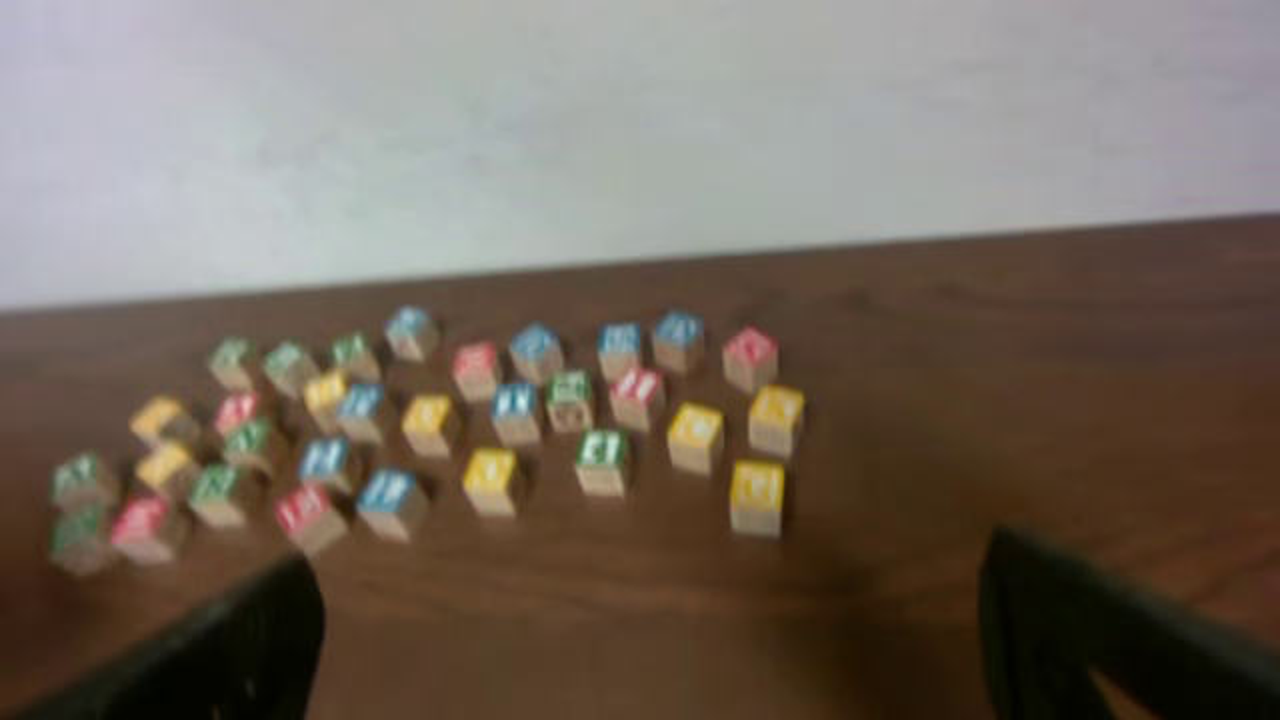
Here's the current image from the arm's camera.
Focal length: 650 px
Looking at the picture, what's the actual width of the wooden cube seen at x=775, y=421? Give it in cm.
roughly 3.2 cm
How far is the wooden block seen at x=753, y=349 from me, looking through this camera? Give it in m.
0.474 m, roughly.
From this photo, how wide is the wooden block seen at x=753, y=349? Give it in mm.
Best guess: 44 mm.
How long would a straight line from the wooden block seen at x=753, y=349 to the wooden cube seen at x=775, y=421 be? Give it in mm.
About 68 mm, straight-line.
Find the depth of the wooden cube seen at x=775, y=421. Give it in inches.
Maybe 16.8 in.
